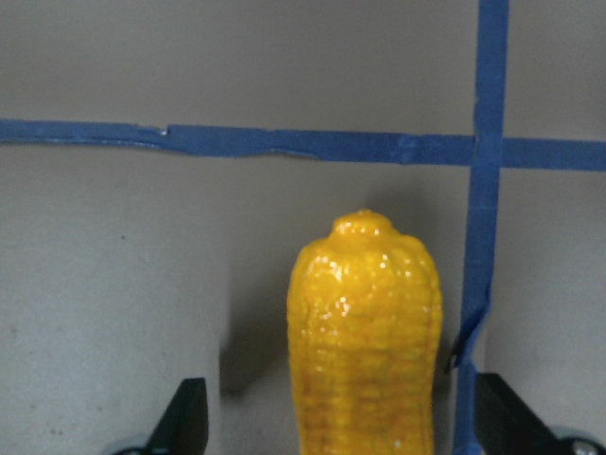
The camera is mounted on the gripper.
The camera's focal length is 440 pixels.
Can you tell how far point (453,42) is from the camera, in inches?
5.6
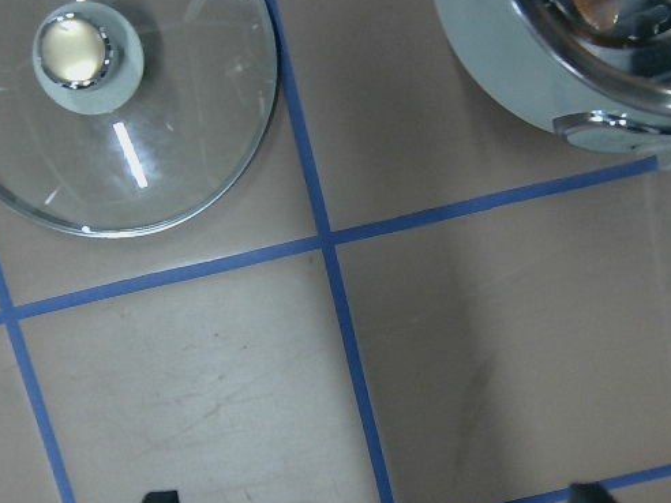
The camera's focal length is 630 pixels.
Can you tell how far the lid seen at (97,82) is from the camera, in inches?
15.1
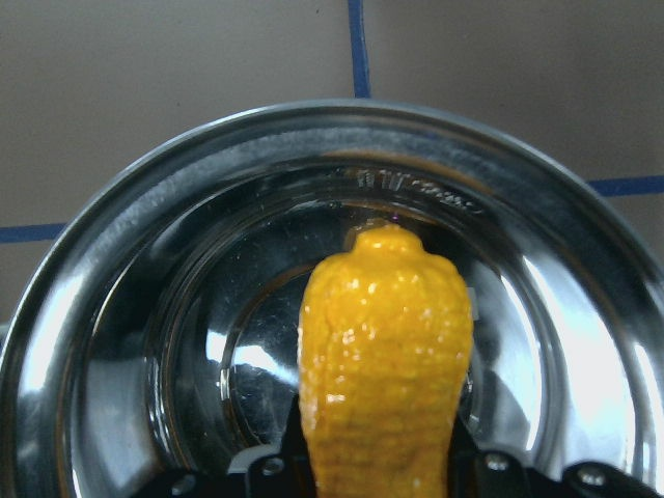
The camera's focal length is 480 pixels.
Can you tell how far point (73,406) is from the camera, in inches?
7.1
